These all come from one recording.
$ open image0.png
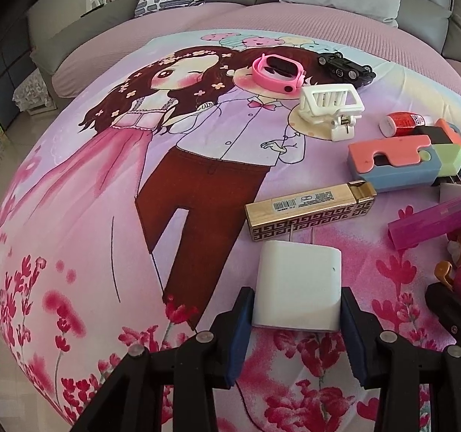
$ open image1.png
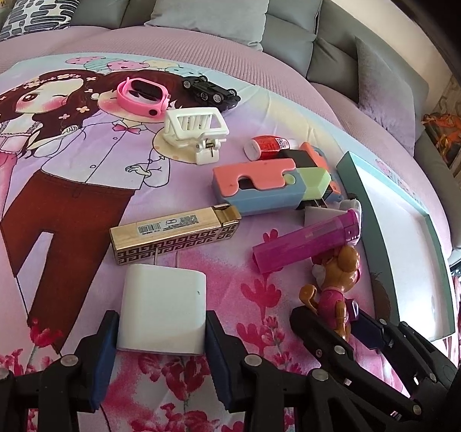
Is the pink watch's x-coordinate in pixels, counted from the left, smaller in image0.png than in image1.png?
No

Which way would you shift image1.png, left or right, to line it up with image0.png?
Right

